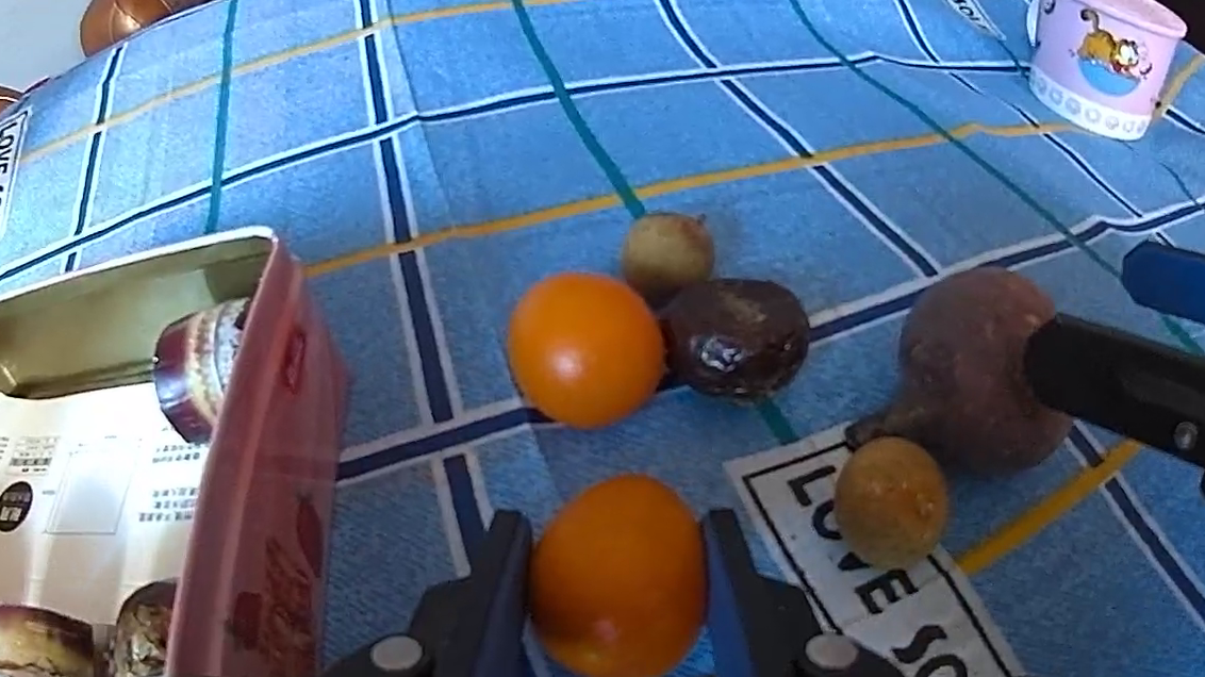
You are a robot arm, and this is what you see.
Question: If you slide a card upward over the picture from the bottom, which of the mandarin seen at (x=620, y=562) or the dark wrinkled fruit seen at (x=738, y=336) disappears sooner?
Options: the dark wrinkled fruit | the mandarin
Answer: the mandarin

Question: Which way must the camera pan, left or right, for the pink tin seen at (x=1105, y=44) to leave the frame without ever passing the middle?
Options: left | right
Answer: left

